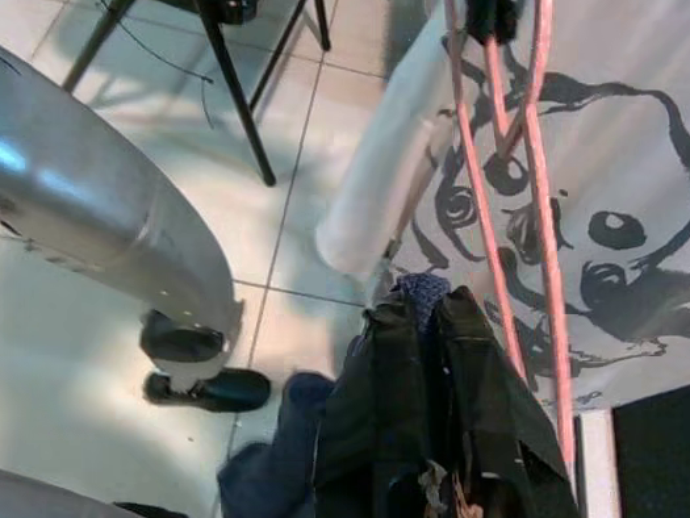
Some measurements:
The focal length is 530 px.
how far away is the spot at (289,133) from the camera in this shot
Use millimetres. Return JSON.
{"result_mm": 1108}

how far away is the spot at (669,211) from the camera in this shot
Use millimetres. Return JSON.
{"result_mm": 304}

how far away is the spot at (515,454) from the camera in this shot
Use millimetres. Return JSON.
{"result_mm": 66}

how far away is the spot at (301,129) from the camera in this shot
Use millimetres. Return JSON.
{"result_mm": 1113}

